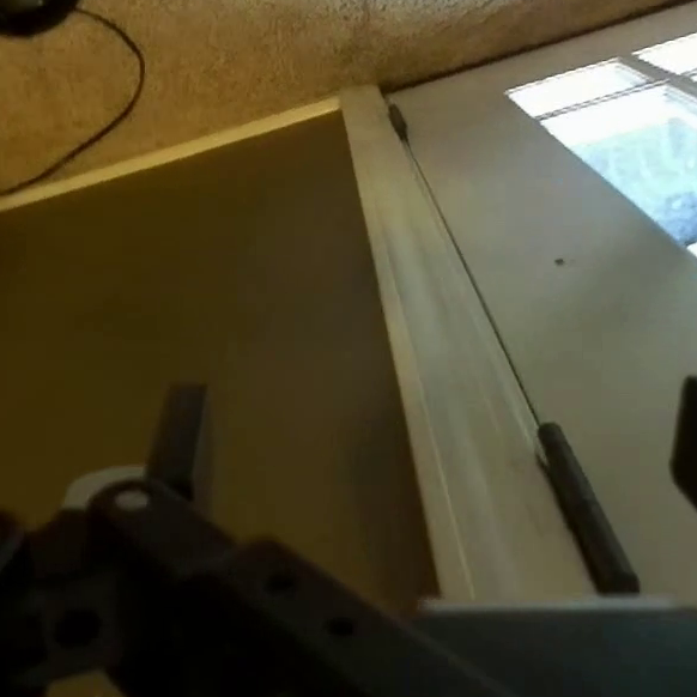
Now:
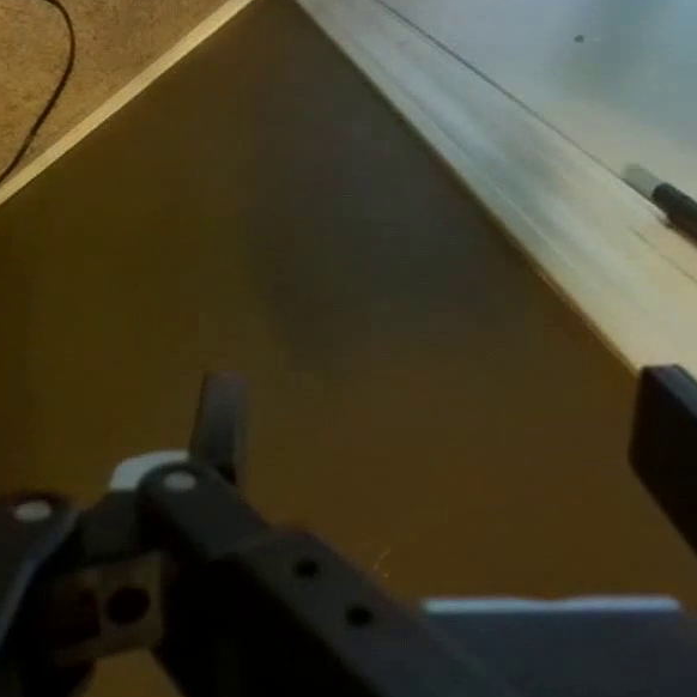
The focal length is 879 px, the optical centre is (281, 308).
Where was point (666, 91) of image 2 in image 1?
[606, 339]
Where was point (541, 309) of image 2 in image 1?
[395, 497]
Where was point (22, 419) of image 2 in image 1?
out of view
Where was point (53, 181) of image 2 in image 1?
[65, 206]
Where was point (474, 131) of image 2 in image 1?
[427, 307]
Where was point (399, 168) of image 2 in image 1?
[348, 314]
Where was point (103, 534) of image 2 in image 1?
on the gripper
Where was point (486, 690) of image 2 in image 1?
on the gripper
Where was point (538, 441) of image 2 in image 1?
hidden
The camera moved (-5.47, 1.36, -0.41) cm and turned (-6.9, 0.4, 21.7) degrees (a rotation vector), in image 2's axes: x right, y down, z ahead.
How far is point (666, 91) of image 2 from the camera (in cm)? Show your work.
Match in image 1: (606, 339)
Lens distortion: small
With the camera's turn undone = (606, 339) rotated by (6.9, -0.4, -21.7) degrees = (571, 113)
Shift in x = 571 - 666 = -95 px
Pixels from centre = 571 - 281 = 290 px
Depth = (focal length * move right - pixels from centre * move ahead) / shift = (879 * (-5.47) - 290 * (-0.41)) / (-95) = (-4808.13 - (-118.9)) / (-95) = -4689.23 / (-95) = 49.4 cm
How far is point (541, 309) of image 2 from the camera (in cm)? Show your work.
Match in image 1: (395, 497)
Lens distortion: small
With the camera's turn undone = (395, 497) rotated by (6.9, -0.4, -21.7) degrees = (428, 338)
Shift in x = 428 - 541 = -113 px
Pixels from centre = 428 - 281 = 147 px
Depth = (focal length * move right - pixels from centre * move ahead) / shift = (879 * (-5.47) - 147 * (-0.41)) / (-113) = (-4808.13 - (-60.27)) / (-113) = -4747.86 / (-113) = 42.0 cm
